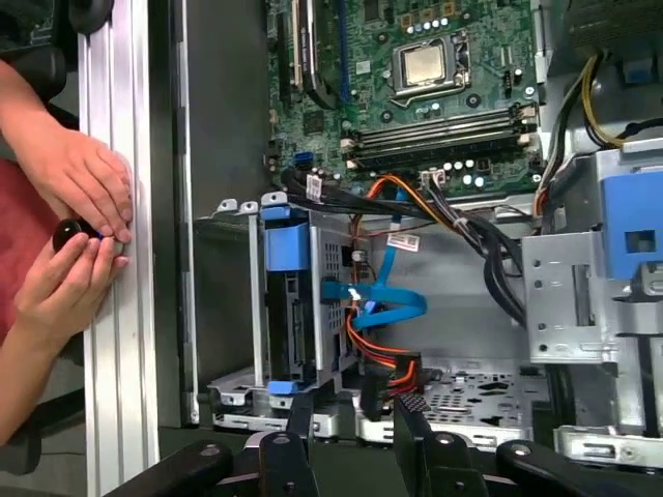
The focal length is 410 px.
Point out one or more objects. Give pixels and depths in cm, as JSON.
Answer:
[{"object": "rail", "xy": [120, 392], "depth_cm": 50.5}, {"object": "case wall", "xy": [212, 155], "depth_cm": 30.0}]

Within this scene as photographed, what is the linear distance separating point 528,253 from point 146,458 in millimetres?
492

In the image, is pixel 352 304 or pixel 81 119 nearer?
pixel 352 304

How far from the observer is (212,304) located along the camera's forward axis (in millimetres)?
307

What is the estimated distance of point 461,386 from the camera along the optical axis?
31.1 cm

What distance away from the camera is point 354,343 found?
299mm

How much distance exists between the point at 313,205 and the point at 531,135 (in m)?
0.185

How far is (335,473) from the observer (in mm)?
218

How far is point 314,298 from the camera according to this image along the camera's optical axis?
0.253 metres

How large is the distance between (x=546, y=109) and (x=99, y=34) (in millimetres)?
554

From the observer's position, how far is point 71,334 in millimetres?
509

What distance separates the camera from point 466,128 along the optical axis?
0.343 meters

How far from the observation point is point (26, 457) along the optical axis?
0.649 m

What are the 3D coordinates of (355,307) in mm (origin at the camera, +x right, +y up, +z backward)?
(20, -40, -314)

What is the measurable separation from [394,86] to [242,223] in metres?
0.193

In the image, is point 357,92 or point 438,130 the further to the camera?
point 357,92

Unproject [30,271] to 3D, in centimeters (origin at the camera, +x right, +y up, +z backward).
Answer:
(-34.7, -2.0, -47.1)

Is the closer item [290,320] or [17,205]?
[290,320]
